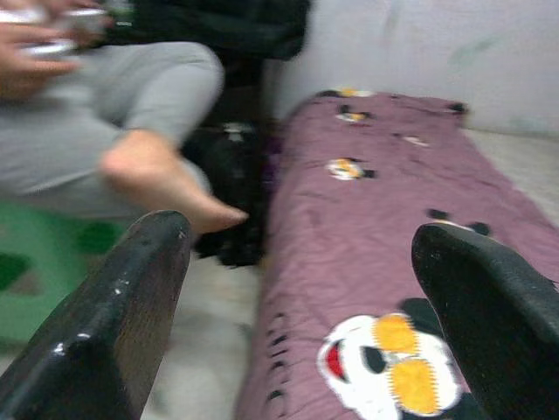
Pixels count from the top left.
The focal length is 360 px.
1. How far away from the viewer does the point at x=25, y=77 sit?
0.524 meters
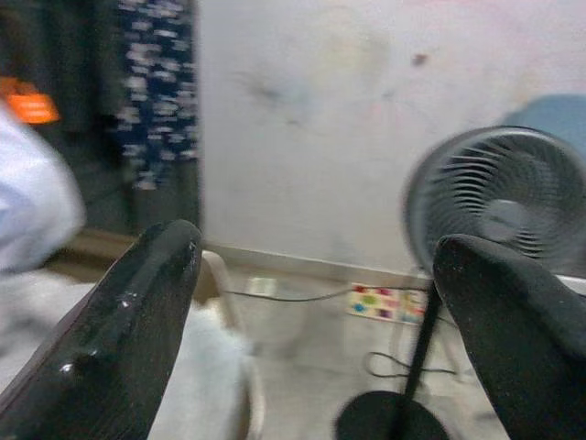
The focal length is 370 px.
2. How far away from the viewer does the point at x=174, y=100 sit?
1.021 meters
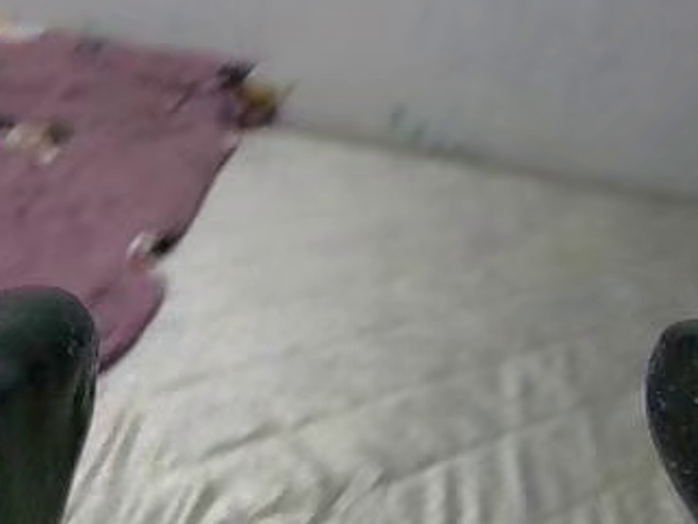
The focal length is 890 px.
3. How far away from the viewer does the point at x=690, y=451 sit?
0.096 meters
